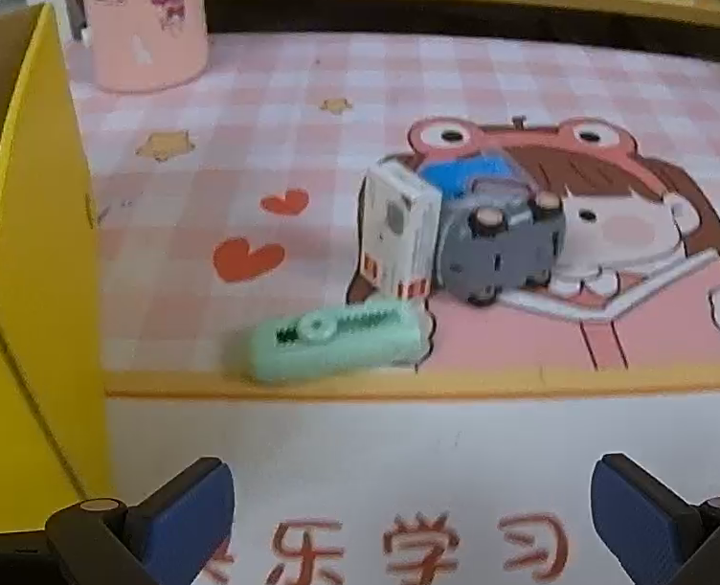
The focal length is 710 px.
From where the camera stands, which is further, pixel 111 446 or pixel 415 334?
pixel 415 334

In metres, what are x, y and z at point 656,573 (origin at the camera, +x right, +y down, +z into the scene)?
(0.048, 0.047, 0.104)

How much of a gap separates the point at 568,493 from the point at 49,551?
0.618 ft

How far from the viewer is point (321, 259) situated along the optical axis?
0.331m

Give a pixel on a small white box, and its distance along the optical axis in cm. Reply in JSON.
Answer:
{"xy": [399, 233], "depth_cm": 28.3}

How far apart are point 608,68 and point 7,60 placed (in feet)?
1.357

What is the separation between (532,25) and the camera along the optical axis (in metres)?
0.557

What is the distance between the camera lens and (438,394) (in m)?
0.269

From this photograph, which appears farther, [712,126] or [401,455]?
[712,126]

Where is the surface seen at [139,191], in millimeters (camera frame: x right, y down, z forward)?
(-121, -55, 376)

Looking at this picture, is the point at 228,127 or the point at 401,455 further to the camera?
the point at 228,127

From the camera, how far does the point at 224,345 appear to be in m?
0.290

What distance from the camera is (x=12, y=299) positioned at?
157 millimetres

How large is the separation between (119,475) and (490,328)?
160mm

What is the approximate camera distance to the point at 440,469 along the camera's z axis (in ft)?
0.799

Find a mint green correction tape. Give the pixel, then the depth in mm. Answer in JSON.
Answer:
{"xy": [337, 344], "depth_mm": 270}

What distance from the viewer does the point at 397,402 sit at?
0.266 metres

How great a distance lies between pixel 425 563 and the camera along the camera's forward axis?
0.216 meters

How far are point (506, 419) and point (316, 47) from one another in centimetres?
35.7
